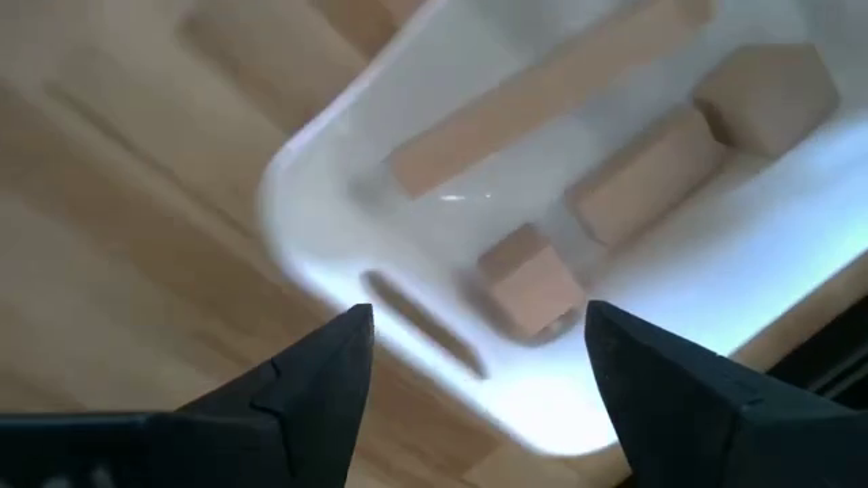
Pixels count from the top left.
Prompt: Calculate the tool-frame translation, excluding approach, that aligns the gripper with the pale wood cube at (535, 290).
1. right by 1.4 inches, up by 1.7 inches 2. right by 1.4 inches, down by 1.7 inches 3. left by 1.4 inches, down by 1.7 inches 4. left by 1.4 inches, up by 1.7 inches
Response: 2

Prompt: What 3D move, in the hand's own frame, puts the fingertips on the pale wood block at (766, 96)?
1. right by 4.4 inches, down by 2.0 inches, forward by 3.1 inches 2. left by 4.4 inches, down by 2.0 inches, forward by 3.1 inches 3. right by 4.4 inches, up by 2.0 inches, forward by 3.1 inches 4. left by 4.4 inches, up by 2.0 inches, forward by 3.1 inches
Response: 3

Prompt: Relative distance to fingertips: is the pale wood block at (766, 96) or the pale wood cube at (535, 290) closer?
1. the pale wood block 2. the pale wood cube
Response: 2

